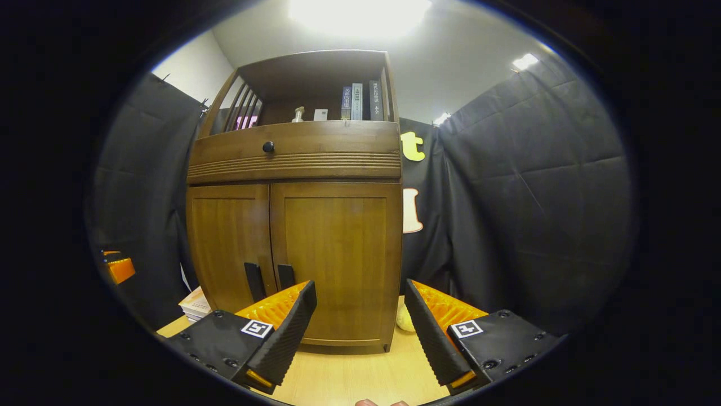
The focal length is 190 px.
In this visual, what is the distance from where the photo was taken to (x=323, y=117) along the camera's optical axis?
58.4 cm

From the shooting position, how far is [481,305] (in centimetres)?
70.8

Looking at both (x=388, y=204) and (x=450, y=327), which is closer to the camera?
(x=450, y=327)

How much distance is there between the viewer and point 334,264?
355 mm

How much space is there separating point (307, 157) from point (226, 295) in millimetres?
460

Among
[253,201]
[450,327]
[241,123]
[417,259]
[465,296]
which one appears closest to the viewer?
[450,327]

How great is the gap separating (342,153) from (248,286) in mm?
417

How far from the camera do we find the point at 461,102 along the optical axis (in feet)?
3.496

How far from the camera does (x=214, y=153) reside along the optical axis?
0.330 meters

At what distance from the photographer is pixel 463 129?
938mm

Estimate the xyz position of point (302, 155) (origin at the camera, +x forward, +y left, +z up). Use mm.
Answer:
(351, 125, 123)

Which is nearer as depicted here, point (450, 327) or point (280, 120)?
point (450, 327)

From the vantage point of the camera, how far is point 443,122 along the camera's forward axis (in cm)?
115.3

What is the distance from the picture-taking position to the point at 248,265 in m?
0.308

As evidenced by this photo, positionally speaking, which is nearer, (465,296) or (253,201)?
(253,201)

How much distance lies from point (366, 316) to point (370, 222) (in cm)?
26.1

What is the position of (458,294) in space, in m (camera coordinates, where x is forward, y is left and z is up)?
(0.872, -0.590, -0.603)

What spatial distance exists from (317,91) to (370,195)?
0.674 meters

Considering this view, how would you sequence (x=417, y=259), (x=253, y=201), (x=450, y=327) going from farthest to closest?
1. (x=417, y=259)
2. (x=253, y=201)
3. (x=450, y=327)

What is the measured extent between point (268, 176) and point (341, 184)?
0.158 metres

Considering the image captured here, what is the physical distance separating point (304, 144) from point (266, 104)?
667 millimetres

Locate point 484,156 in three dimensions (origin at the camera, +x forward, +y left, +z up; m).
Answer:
(0.776, -0.655, 0.312)

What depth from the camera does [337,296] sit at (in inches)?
14.03
